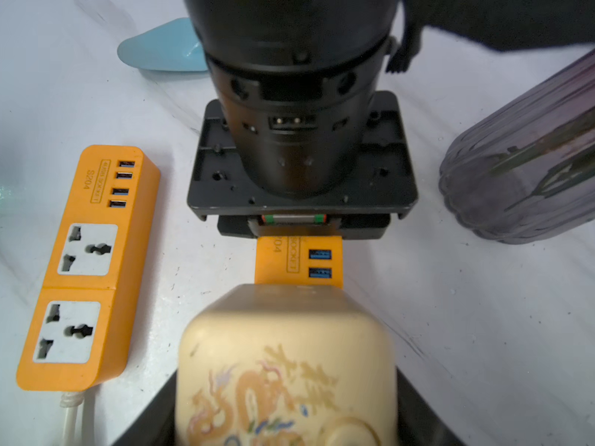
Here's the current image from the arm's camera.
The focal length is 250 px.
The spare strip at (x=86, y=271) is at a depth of 16.0cm.
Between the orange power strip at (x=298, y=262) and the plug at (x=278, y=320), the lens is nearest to the plug.
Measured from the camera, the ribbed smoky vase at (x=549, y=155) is 16.3cm away.
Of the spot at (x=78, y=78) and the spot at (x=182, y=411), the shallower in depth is the spot at (x=182, y=411).
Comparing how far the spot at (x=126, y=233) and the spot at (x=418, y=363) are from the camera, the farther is the spot at (x=418, y=363).
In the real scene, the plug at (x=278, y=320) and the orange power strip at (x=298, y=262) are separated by 7.3cm, point to point.
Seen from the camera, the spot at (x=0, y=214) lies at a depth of 19.4cm.
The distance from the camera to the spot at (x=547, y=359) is 20.8cm.
